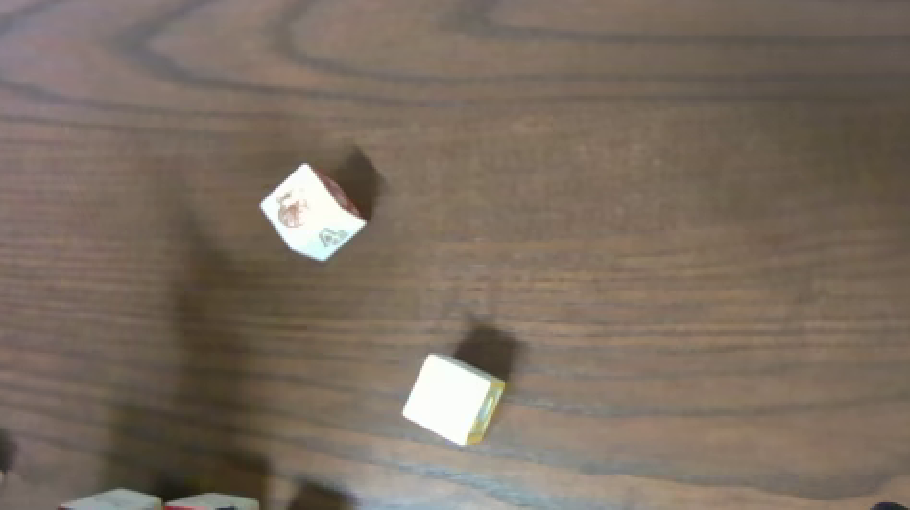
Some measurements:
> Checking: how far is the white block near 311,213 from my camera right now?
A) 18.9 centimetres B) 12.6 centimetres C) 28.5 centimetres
C
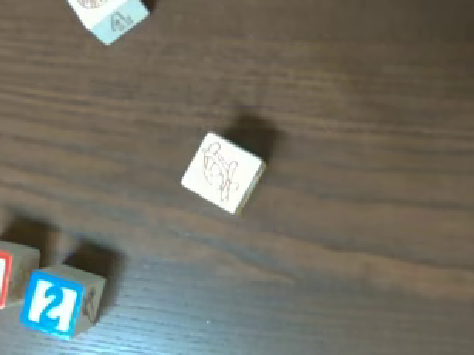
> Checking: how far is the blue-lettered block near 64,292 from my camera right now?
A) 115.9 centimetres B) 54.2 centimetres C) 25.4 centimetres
C
